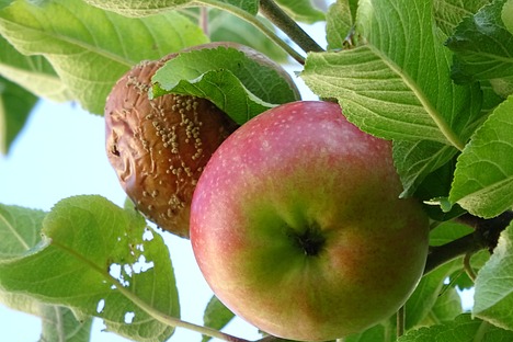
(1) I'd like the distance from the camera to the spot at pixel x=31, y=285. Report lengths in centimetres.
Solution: 52.2 cm
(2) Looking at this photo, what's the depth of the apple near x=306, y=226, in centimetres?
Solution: 46.1 cm
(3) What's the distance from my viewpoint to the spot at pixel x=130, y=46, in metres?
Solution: 0.595 m
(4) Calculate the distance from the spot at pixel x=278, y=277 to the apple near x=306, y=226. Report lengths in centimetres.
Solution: 1.9 cm
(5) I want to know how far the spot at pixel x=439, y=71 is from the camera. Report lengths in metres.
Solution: 0.431 m
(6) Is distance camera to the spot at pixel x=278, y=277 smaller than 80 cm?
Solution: yes
